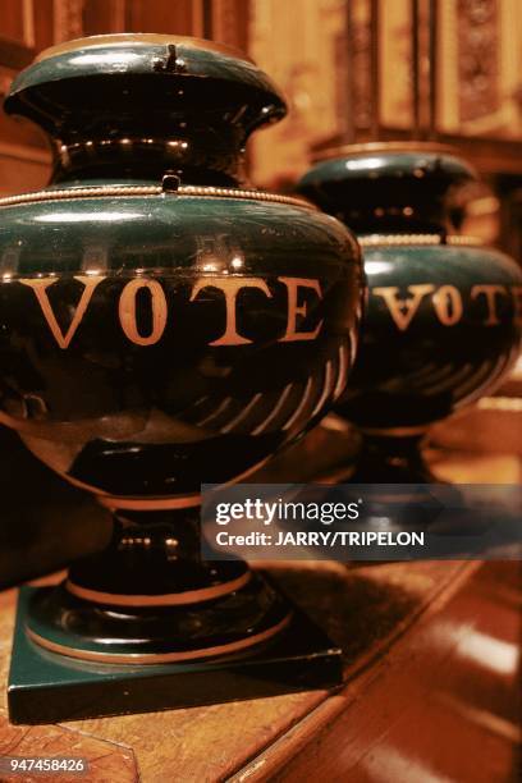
> What is the longest measurement of the square base plinth at pixel [161, 682]? Roughly is fine. Write numbers in words.
twenty-three centimetres
> longest dimension the urn lid at pixel [389, 186]
Roughly is fine. Write numbers in words.
sixteen centimetres
> which one is more distant the gold beaded trim at pixel [417, 239] or the urn pedestal foot at pixel [158, 631]
the gold beaded trim
> Which of these two is the bigger thing: the urn pedestal foot at pixel [158, 631], the gold rim on lid at pixel [141, 41]?
the urn pedestal foot
